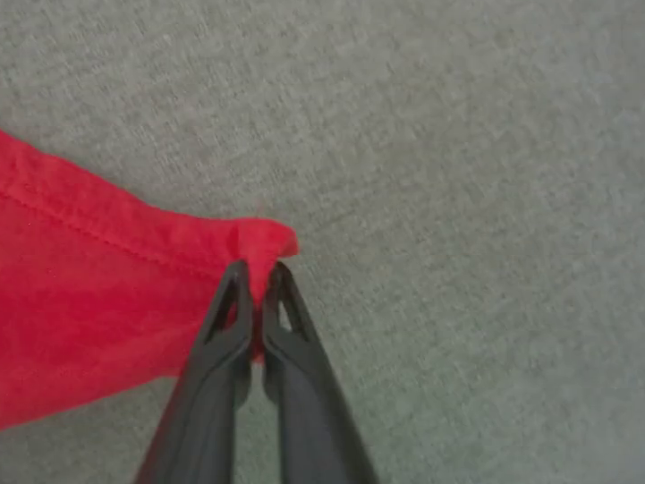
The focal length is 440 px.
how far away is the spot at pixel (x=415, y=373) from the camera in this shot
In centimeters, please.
Approximately 15.2 centimeters.
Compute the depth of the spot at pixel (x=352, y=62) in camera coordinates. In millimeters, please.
It's roughly 154 millimeters from the lens.
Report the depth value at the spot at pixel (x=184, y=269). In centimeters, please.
Around 12.7 centimeters.
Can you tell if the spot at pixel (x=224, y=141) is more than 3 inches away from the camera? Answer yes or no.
Yes.
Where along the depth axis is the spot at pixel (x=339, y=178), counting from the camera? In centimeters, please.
Roughly 14.6 centimeters from the viewpoint.
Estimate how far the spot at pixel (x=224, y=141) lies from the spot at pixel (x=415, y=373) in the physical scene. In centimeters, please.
Best guess: 9.8 centimeters.
